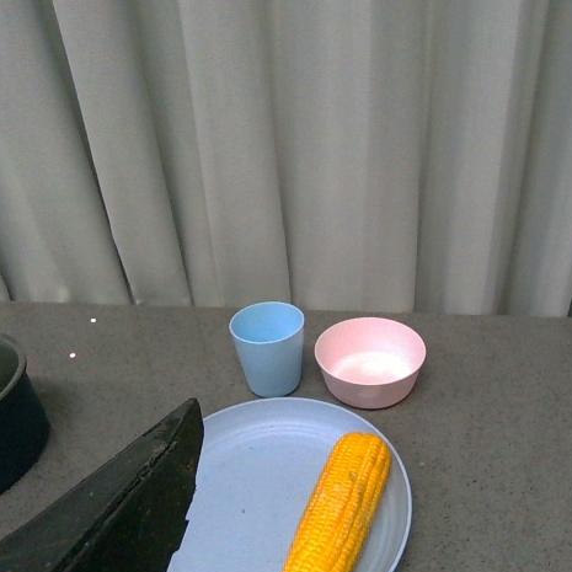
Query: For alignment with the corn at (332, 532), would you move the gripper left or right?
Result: left
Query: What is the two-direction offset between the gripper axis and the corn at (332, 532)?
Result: 0.9 inches to the left; 9.5 inches down
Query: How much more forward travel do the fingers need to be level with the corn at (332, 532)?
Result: 5.5 inches
